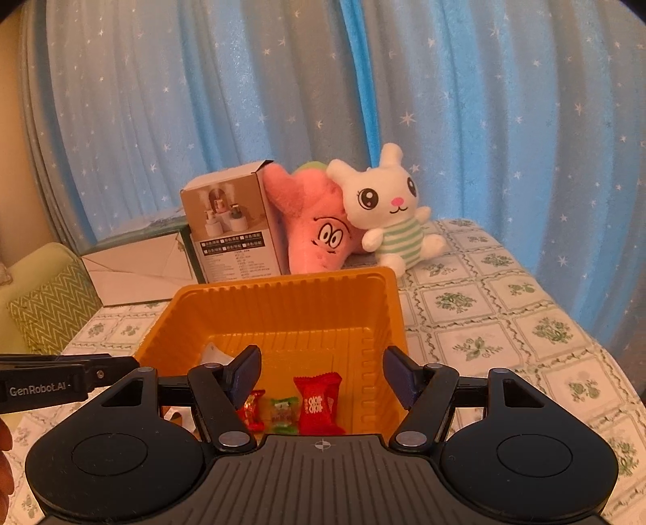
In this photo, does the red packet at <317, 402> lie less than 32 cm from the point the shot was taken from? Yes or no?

Yes

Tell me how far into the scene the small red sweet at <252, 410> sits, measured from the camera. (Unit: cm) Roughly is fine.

Roughly 25 cm

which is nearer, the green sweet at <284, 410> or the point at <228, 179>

The green sweet at <284, 410>

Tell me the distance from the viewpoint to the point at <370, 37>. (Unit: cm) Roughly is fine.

Roughly 44 cm

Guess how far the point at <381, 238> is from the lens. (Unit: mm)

Roughly 416 mm

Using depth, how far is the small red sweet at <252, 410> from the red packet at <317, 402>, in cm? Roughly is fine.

Roughly 6 cm

